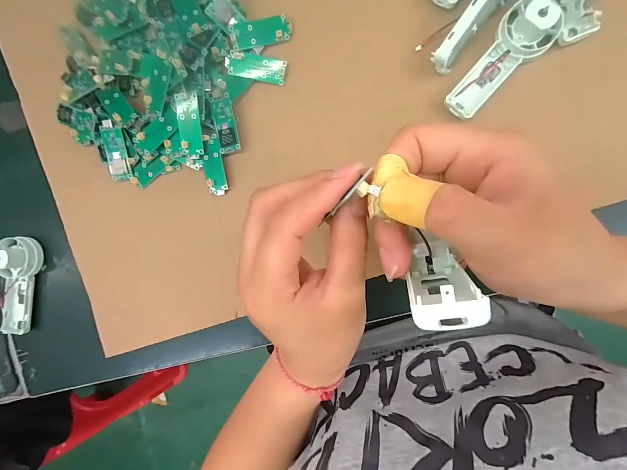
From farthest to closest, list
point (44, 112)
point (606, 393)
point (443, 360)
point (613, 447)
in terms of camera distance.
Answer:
point (44, 112) > point (443, 360) > point (606, 393) > point (613, 447)

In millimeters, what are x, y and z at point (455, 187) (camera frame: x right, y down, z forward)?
(52, -17, 109)

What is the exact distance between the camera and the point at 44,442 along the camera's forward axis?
59.1 centimetres

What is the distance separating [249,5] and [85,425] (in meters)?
0.997

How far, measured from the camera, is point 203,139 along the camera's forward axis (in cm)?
25.4

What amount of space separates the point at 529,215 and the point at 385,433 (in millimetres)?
149

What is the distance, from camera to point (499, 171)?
0.386 feet

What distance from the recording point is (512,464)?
14.5cm

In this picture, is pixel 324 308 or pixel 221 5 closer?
pixel 324 308

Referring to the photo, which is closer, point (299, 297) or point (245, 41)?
point (299, 297)

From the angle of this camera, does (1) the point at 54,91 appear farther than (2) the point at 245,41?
Yes

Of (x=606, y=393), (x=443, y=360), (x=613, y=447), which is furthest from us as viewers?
(x=443, y=360)

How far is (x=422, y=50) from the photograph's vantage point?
23.8 cm

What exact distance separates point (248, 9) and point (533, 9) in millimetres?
215

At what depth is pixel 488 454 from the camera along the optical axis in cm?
15.3

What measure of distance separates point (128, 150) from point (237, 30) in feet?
0.460

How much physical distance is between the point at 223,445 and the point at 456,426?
185 mm

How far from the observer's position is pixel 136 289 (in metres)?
0.356

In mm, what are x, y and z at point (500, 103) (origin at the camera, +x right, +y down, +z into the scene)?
(154, -108, 246)

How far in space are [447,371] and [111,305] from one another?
1.082 feet

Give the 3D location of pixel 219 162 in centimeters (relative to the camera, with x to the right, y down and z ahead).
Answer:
(-8.1, -6.2, 25.9)

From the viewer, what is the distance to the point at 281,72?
0.253m

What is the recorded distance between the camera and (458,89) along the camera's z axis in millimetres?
231
